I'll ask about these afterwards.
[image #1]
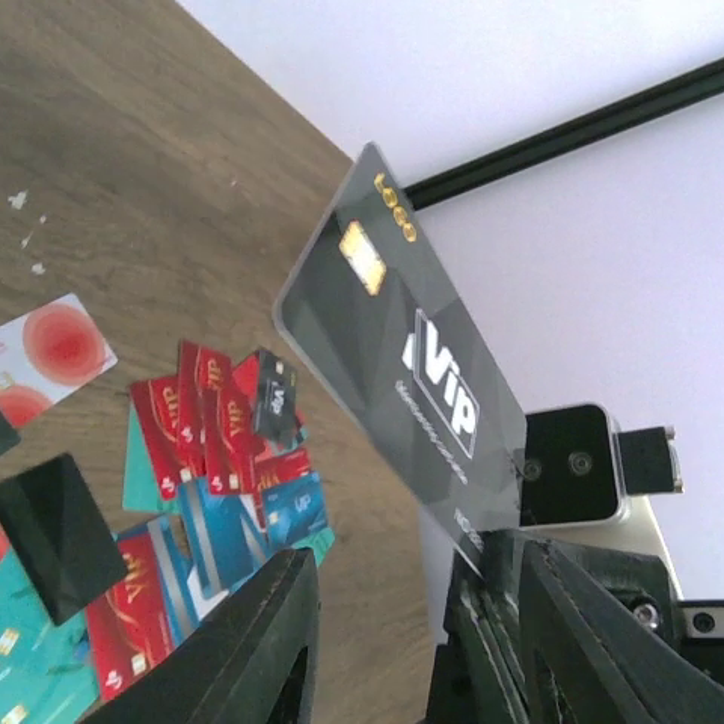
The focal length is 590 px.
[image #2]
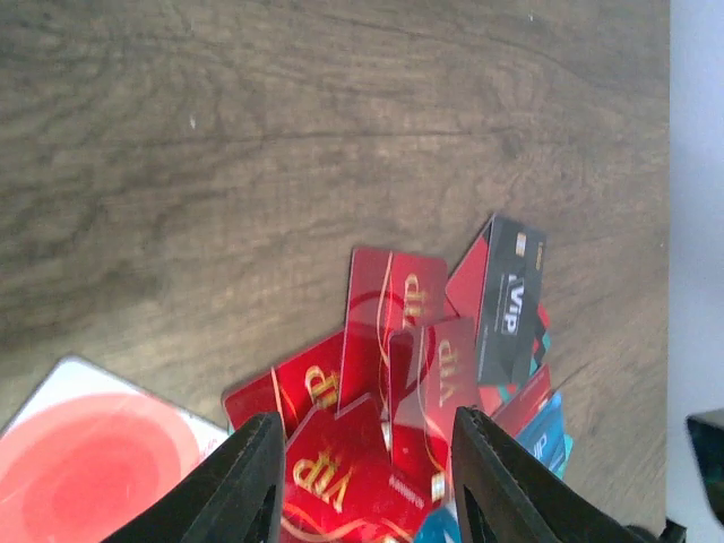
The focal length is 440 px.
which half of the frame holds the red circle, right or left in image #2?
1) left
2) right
1) left
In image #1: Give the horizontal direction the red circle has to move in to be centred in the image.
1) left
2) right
2) right
